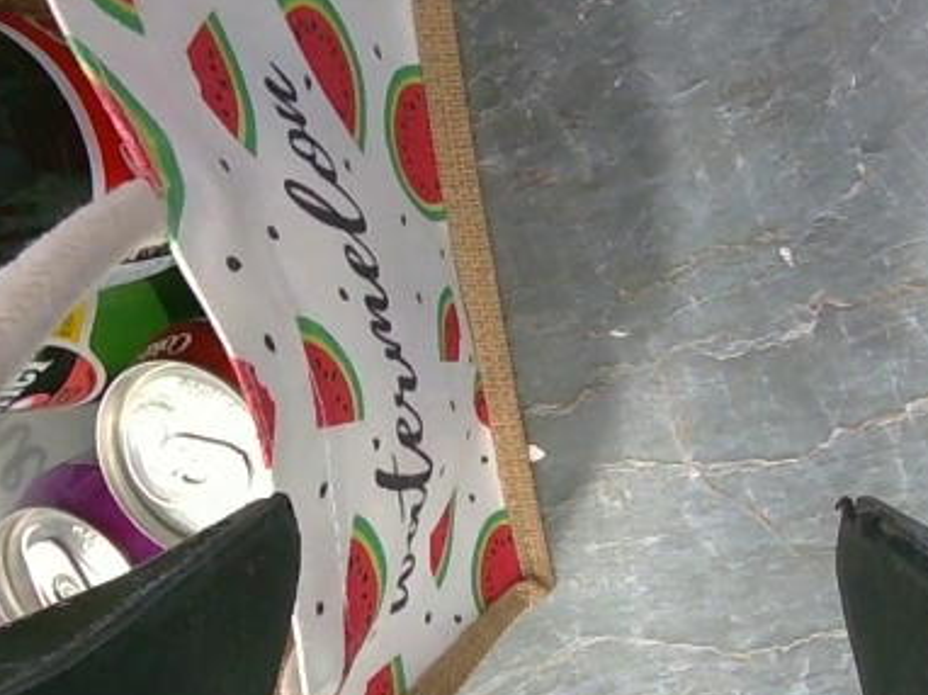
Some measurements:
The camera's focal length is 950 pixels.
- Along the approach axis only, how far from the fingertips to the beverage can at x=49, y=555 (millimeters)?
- 55 millimeters
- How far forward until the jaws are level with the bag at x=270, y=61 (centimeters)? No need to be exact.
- 13 centimeters
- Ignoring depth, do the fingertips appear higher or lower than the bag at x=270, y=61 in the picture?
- lower
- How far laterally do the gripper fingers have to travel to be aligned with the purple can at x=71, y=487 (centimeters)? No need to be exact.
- 14 centimeters left
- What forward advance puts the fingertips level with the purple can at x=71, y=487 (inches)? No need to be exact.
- 3 inches
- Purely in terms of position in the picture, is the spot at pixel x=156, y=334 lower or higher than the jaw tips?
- higher
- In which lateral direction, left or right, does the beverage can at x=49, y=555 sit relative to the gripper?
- left
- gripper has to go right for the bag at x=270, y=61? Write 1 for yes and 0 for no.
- 0
